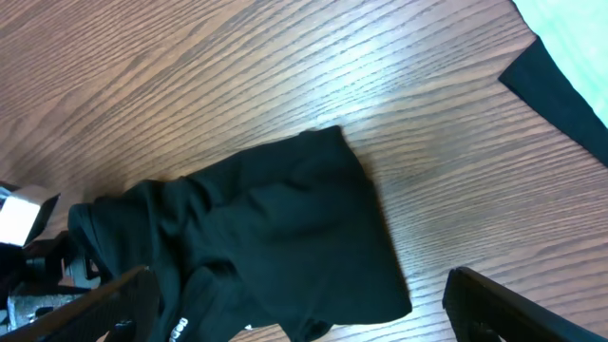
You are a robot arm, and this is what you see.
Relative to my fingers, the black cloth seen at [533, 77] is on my right.
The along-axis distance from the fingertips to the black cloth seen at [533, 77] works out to 17 cm.
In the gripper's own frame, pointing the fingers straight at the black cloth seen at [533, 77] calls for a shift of 17 cm right and 4 cm up.
